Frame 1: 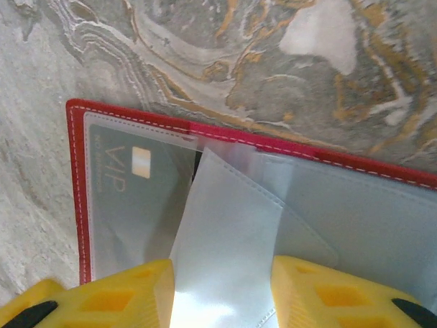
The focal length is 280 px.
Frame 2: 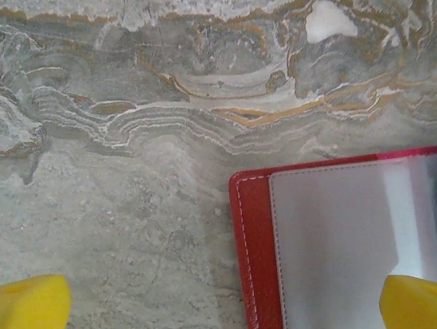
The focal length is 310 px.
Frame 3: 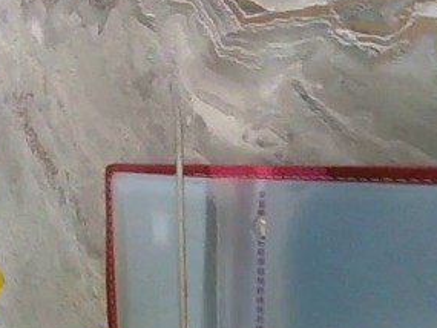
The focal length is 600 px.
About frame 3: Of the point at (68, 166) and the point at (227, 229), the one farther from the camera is the point at (68, 166).
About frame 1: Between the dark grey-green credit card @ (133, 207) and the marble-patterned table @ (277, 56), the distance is 8.6 centimeters.
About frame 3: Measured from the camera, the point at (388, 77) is 13.3 centimeters away.
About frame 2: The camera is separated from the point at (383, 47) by 13.0 centimeters.
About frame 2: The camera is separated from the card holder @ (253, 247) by 11.5 centimeters.
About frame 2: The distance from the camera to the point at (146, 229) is 11.8 centimeters.
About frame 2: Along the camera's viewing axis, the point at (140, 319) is 11.5 centimeters out.
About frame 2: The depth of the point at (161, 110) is 12.3 centimeters.
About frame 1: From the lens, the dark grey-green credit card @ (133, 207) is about 12.4 centimeters away.
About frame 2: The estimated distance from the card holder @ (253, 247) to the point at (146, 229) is 4.1 centimeters.
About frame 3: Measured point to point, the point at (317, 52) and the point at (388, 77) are 2.2 centimeters apart.
